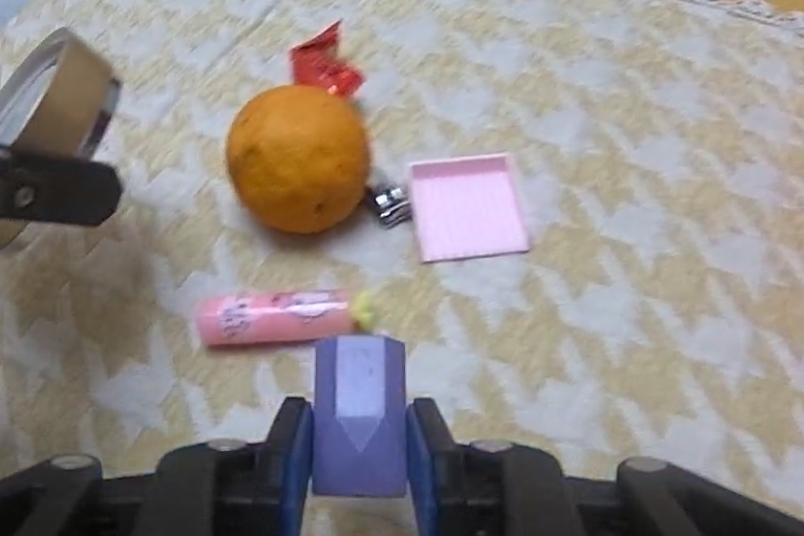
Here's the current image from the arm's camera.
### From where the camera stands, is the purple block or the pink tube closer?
purple block

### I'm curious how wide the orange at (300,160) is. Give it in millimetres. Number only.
52

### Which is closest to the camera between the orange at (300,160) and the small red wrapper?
orange

